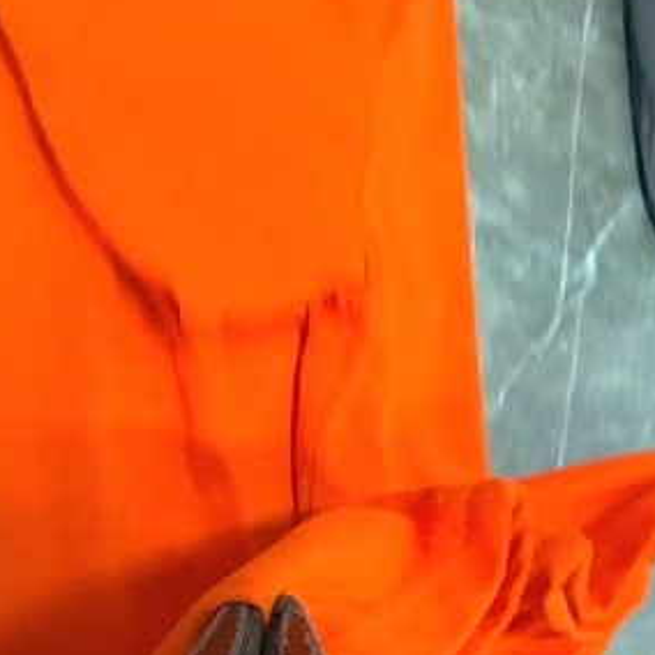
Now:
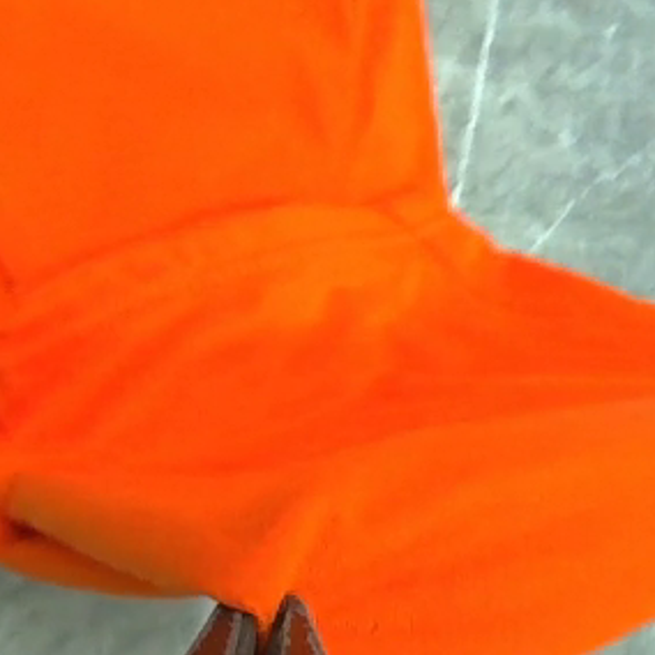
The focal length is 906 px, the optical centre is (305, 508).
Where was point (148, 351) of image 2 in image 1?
out of view
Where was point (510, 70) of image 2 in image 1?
hidden
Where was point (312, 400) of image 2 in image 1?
out of view
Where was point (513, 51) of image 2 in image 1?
hidden
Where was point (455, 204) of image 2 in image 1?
hidden
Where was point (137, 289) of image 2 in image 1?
out of view
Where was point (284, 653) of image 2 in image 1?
on the gripper
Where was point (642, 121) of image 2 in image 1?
out of view
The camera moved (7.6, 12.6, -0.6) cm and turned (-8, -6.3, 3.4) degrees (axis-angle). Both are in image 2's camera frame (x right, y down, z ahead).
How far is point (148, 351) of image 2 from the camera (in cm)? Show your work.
Same point in image 1: out of view, so can't triangulate
Depth by eye ≈ 26.9 cm
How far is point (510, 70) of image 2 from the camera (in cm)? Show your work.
Same point in image 1: hidden, so can't triangulate
Depth by eye ≈ 41.0 cm
